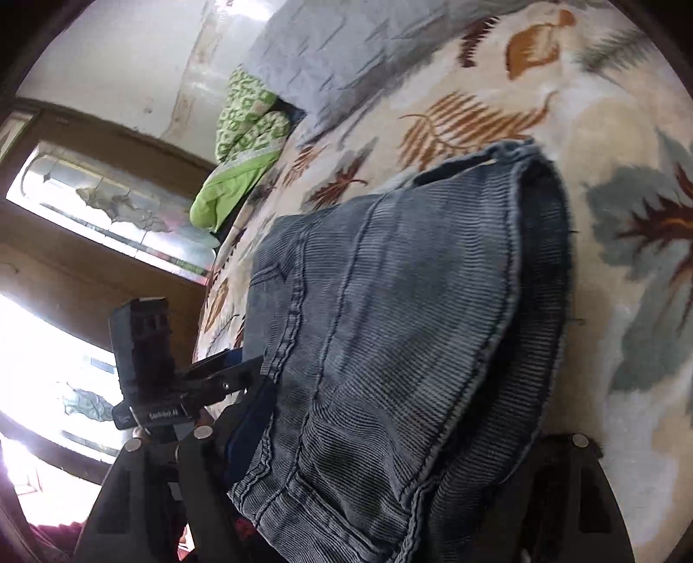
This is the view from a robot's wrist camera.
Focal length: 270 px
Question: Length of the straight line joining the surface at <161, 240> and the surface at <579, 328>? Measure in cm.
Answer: ~131.0 centimeters

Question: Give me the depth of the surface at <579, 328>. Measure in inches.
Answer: 3.1 inches.

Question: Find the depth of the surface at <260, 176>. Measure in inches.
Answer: The depth is 24.4 inches.

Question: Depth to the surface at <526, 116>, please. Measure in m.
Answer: Approximately 0.124 meters.

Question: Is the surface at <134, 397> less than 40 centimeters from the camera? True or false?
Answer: true

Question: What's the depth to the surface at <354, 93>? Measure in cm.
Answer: 34.7 centimeters.

